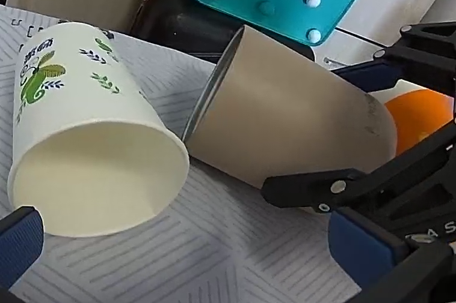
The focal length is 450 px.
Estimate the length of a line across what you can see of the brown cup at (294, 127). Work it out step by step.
True size ≈ 6.3 cm
Opposite edges: (268, 176), (326, 70)
Apparent size = √((326 − 268)² + (176 − 70)²) = 121 px
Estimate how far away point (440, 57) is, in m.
0.208
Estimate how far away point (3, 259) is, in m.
0.108
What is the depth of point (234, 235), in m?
0.220
